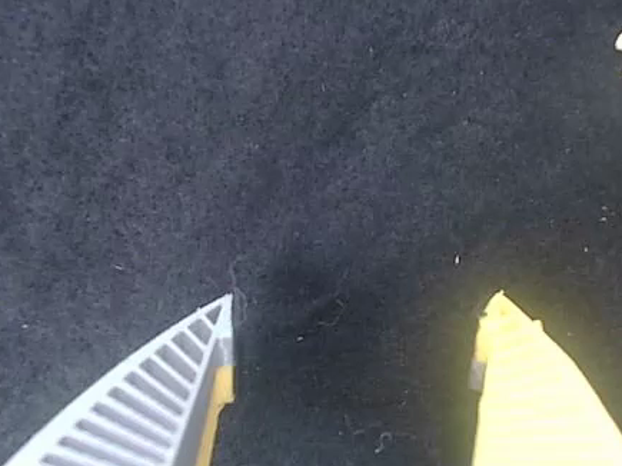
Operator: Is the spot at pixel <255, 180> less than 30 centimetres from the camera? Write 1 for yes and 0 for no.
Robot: 1
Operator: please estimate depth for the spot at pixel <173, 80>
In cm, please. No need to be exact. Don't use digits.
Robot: thirteen centimetres
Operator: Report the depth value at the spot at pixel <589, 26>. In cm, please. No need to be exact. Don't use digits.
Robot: thirteen centimetres
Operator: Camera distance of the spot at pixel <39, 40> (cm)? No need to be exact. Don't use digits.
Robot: thirteen centimetres
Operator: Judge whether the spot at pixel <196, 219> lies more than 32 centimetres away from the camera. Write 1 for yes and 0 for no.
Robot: 0
